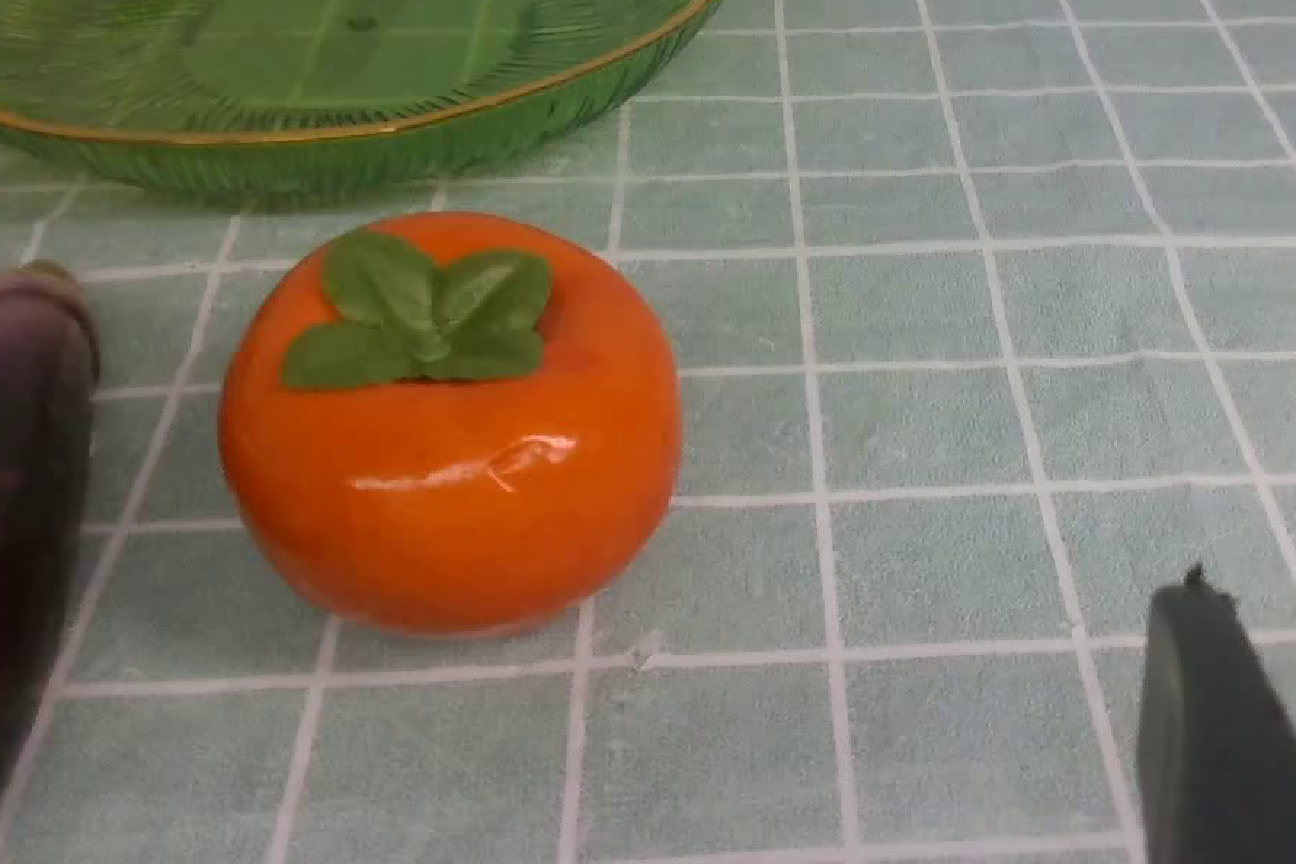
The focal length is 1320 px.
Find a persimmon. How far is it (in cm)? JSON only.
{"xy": [453, 408], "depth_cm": 22.2}
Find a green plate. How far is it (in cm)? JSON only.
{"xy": [271, 10], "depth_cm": 43.2}
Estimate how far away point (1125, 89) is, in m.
0.403
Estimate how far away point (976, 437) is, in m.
0.300
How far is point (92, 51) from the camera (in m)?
0.404
